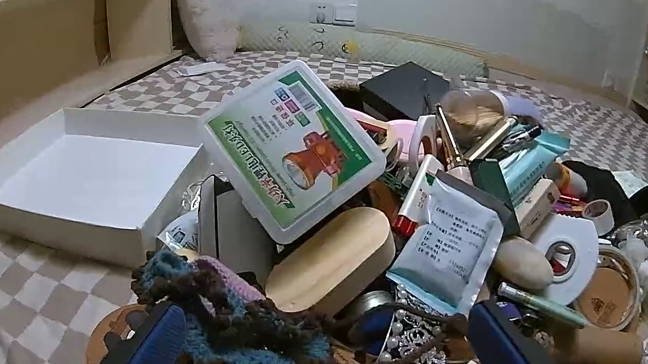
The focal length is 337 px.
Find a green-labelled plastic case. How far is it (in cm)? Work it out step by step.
Pixel: (294, 145)
Edges: (233, 188), (344, 107)
Span in pixels = sqrt((344 - 233)^2 + (188 - 107)^2) = 137 px
Actual span: about 8.8 cm
Distance from the camera = focal length * actual span / span in pixels = 337 * 8.8 / 137 = 21.6 cm
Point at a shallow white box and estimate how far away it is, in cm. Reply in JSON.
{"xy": [76, 178], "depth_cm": 36.8}
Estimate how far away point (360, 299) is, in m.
0.21
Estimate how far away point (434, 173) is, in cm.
27.2
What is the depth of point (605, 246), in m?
0.25
